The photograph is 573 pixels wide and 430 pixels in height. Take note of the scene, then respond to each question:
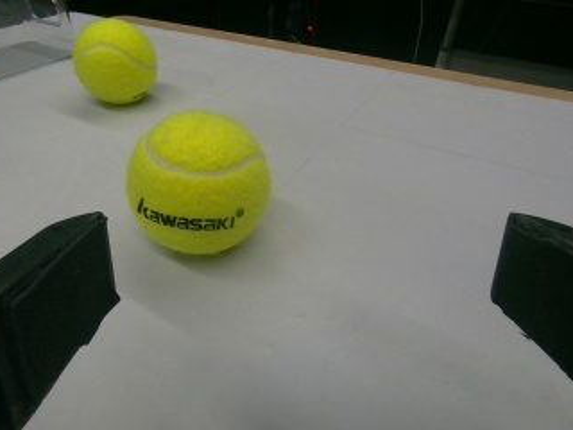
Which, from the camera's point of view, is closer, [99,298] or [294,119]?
[99,298]

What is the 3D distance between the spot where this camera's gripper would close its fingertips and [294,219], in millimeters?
104

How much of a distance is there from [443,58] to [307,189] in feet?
4.909

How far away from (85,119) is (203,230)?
209mm

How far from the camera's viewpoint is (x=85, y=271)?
2.98 inches

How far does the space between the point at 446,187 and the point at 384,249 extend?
0.254ft

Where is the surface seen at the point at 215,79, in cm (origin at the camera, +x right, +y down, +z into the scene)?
(-7.0, -13.3, 38.1)

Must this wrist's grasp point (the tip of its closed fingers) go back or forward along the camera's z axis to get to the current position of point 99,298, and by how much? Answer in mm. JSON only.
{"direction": "back", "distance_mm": 32}

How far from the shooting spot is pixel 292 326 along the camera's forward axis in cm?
16.2

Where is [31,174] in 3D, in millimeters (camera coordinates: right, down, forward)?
(-164, -26, 241)

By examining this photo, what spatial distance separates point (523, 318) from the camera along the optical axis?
85 mm

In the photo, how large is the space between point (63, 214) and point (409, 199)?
19.9 centimetres

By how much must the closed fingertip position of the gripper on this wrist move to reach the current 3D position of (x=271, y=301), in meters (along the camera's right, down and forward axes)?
(-0.011, 0.032, 0.059)

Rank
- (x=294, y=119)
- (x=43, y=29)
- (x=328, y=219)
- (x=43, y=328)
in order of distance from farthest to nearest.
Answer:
(x=43, y=29) > (x=294, y=119) > (x=328, y=219) > (x=43, y=328)

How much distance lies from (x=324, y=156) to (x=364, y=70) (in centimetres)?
18.6

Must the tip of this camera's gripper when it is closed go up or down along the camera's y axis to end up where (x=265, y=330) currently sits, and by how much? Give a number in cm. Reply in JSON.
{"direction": "down", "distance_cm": 4.1}

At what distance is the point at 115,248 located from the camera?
193 millimetres

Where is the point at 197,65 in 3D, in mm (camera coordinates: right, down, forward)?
(-95, -160, 411)

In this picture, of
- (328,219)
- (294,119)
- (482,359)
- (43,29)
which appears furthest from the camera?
(43,29)

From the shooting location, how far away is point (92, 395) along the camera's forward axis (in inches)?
5.31

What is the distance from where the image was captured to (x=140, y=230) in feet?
0.671

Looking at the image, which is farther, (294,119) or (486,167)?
(294,119)

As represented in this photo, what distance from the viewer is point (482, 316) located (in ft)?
0.560

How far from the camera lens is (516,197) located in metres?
0.242

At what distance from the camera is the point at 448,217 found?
22.4 centimetres

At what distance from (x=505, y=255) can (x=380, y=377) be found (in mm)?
80

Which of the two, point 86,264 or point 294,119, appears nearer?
point 86,264
